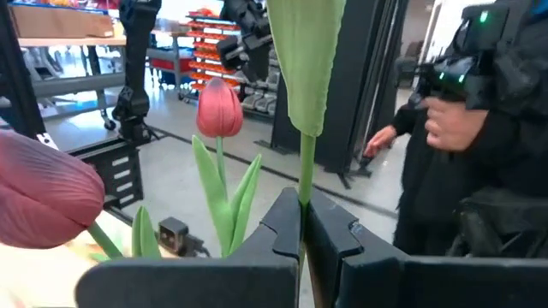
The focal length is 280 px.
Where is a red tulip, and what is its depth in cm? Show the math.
Location: (52, 188)
Edge pixels: (52, 148), (52, 246)
Apparent size = 246 − 148 = 98 px
Actual size ≈ 3.5 cm
Depth = focal length × actual size ÷ apparent size = 280 × 3.5 ÷ 98 = 10.0 cm
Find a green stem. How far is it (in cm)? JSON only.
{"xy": [101, 239], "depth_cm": 11.9}
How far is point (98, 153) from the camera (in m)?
0.751
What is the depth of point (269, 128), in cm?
352.9
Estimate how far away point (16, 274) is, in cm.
41.5
